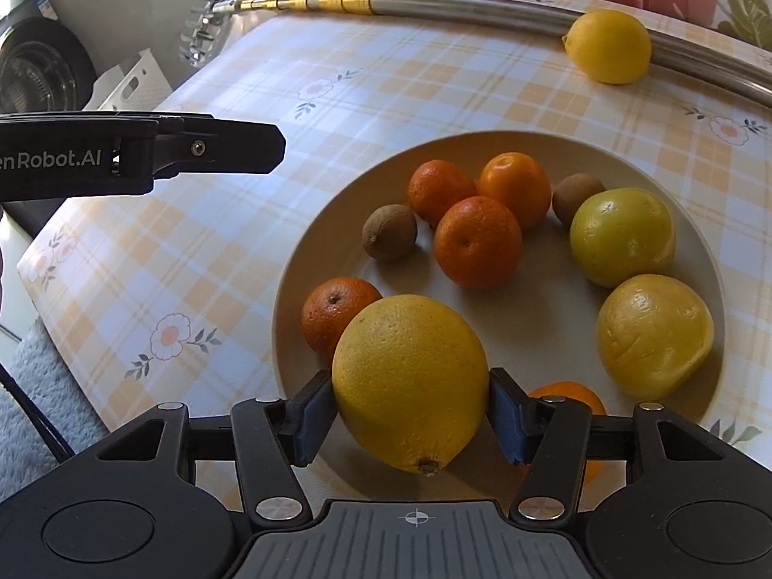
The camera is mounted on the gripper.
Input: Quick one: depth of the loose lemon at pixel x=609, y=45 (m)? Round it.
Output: around 0.26 metres
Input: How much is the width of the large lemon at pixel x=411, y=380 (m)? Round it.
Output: around 0.05 metres
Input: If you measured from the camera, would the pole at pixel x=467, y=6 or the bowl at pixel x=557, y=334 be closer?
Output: the bowl
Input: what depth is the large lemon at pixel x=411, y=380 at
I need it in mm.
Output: around 115 millimetres
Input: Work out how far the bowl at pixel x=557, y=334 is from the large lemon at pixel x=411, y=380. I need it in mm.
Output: around 98 millimetres
